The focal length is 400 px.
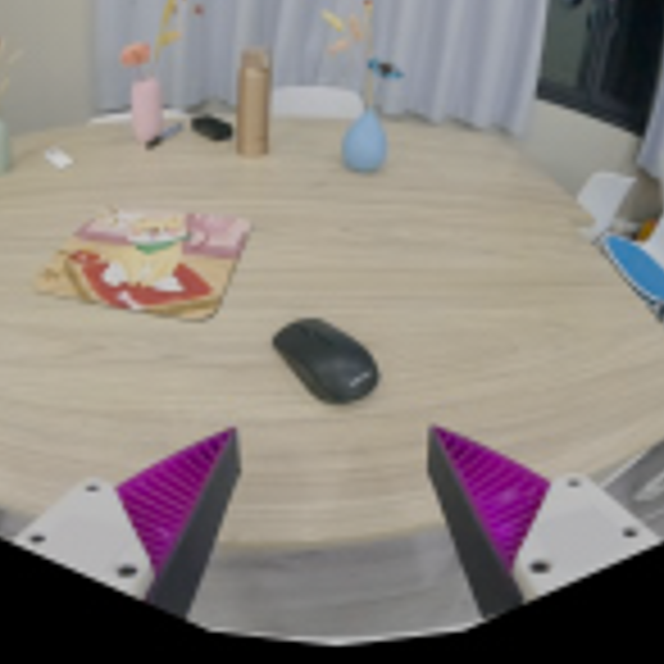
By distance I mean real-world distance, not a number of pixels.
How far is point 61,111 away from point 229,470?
1664mm

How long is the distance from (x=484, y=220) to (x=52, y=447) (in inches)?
27.48

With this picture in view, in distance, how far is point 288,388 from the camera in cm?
35.6

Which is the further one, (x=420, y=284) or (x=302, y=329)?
(x=420, y=284)

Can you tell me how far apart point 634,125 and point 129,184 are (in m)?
2.399

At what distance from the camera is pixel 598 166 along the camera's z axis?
65.16 inches

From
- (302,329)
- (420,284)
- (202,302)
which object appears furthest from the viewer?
(420,284)

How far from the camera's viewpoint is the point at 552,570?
0.064 m

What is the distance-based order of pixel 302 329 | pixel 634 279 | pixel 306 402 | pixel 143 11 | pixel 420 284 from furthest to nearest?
pixel 634 279, pixel 143 11, pixel 420 284, pixel 302 329, pixel 306 402

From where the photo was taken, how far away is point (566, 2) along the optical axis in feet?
3.578

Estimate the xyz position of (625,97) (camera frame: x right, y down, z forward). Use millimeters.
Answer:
(1645, -1234, 1440)

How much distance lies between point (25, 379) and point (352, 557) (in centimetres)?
92.5

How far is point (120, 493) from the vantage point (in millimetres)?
102

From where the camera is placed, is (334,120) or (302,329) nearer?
(302,329)

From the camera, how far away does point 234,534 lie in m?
0.256

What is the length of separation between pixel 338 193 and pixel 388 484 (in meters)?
0.495

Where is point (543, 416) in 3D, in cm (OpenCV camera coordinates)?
(21.3, 9.1, 35.9)

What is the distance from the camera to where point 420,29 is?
1.097 m

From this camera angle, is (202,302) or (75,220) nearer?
(202,302)

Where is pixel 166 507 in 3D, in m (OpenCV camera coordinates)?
(-0.049, 0.054, 0.103)

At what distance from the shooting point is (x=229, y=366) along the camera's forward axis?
0.365 metres

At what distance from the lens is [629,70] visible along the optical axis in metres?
1.314

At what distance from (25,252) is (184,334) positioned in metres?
0.317
